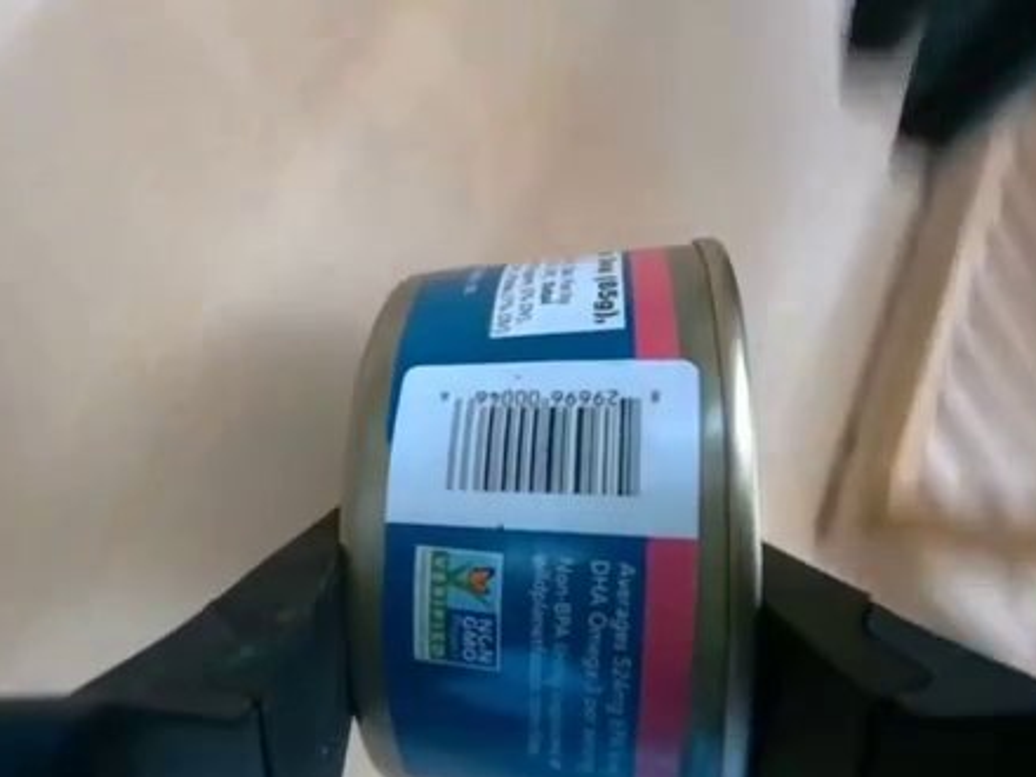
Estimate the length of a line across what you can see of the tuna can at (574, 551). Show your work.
True size ~ 4.2 cm
Edge pixels: (350, 564), (757, 541)
Apparent size = sqrt((757 - 350)**2 + (564 - 541)**2) = 408 px
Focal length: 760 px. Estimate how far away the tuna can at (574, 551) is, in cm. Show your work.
Distance from the camera = focal length * true size / apparent size = 760 * 4.2 / 408 = 7.8 cm
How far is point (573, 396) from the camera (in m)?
0.080
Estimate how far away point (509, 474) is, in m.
0.080
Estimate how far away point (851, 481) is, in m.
0.246
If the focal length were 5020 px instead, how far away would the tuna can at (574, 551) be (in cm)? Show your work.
Distance from the camera = focal length * true size / apparent size = 5020 * 4.2 / 408 = 51.7 cm
